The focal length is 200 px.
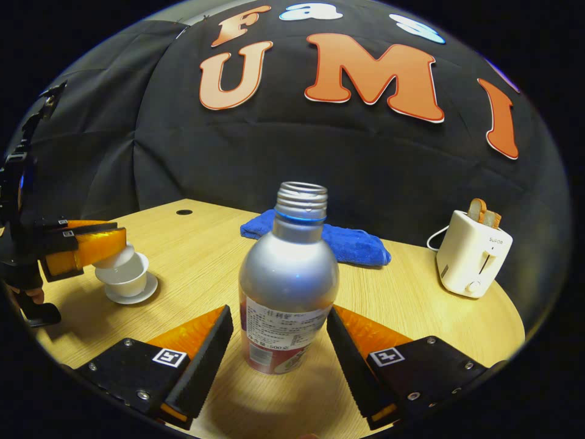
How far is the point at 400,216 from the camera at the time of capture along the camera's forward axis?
1.419 feet

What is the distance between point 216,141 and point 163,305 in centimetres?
52.5

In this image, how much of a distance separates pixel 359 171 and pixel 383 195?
0.285 feet

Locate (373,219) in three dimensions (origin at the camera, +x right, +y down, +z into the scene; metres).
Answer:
(0.204, -0.002, 0.461)

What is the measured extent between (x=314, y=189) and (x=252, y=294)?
65 mm

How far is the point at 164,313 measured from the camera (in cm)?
17.5

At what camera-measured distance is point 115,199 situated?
0.551 meters

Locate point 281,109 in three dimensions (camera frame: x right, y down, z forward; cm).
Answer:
(-2.1, -31.6, 42.3)

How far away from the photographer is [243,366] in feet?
0.430

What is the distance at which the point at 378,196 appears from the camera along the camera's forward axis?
1.420ft

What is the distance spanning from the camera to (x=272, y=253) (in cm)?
9.0

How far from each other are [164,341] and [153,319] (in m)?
0.140

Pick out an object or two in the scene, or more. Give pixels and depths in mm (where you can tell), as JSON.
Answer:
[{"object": "silver water bottle", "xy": [289, 274]}, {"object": "white toaster", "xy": [471, 252]}, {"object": "white teacup", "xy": [129, 281], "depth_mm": 164}, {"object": "lid", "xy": [122, 258], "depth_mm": 159}]

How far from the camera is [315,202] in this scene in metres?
0.085

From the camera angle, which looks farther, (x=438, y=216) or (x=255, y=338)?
(x=438, y=216)

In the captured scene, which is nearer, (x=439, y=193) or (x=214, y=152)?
(x=439, y=193)

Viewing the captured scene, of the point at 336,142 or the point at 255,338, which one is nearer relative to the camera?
the point at 255,338

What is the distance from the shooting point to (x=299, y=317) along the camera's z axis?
0.290 ft
